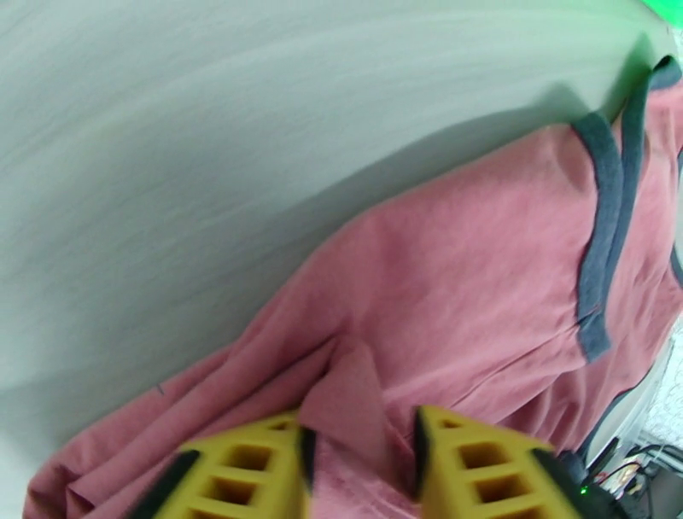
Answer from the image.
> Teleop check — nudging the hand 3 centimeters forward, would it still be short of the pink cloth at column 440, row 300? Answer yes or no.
No
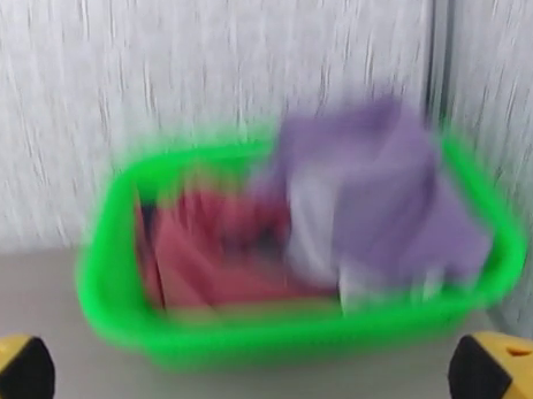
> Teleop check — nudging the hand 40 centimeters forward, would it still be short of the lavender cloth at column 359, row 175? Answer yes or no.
No
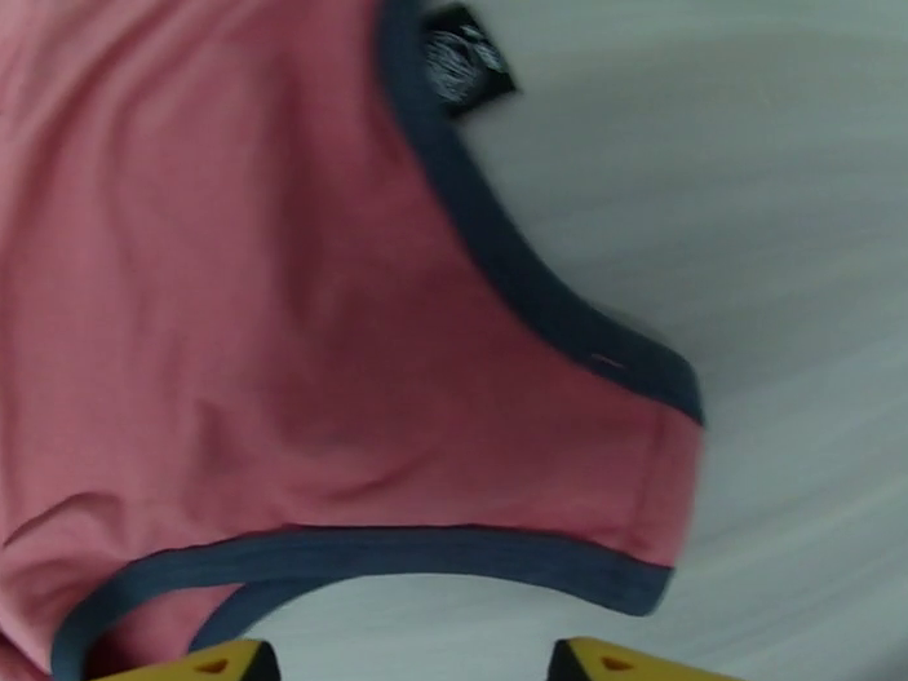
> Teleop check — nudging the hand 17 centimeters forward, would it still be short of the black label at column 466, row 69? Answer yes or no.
No
